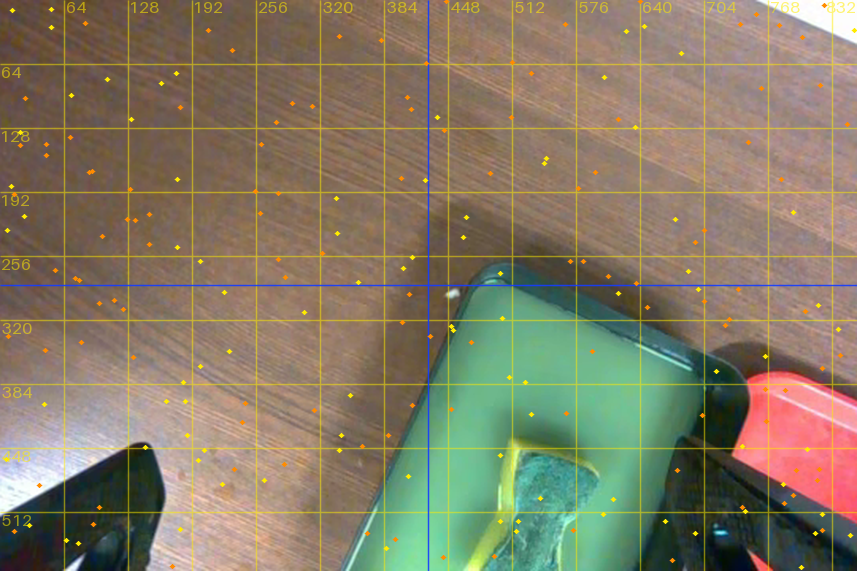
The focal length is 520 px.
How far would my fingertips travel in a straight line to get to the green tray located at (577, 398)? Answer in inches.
about 10.9 inches

